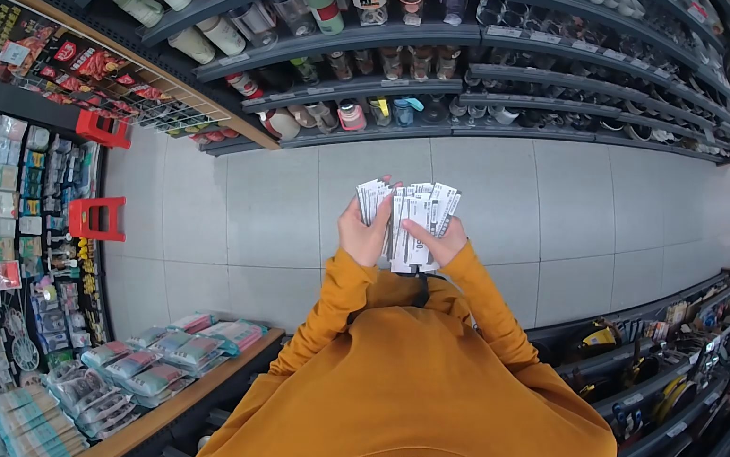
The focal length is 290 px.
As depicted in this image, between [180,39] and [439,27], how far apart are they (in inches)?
28.90

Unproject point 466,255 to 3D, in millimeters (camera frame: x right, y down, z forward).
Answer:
(144, 38, 392)

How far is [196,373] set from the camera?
854 millimetres

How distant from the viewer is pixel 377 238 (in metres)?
0.383

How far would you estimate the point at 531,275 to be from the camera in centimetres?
140.3

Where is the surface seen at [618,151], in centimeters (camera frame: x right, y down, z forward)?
(163.5, -47.1, 127.2)

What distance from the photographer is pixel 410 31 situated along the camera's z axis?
25.64 inches

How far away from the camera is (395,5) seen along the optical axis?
1.972ft

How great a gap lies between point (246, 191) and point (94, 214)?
1596 mm

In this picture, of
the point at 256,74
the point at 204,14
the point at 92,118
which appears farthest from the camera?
the point at 92,118

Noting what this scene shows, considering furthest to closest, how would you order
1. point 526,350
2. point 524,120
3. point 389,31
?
point 524,120, point 389,31, point 526,350

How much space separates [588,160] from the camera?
1323 millimetres

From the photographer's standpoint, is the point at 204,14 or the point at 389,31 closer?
the point at 204,14

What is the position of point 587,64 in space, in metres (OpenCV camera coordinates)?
(0.795, -0.561, 0.669)

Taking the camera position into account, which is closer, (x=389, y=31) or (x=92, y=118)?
(x=389, y=31)

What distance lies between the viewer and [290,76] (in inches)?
36.70

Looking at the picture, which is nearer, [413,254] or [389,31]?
[413,254]

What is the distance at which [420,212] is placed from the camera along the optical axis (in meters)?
0.397

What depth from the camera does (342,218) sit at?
38.9 cm

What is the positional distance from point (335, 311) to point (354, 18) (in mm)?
740

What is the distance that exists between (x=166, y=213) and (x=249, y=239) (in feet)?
2.445

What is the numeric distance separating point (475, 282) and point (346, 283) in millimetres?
180

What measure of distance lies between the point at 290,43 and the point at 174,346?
1.220m
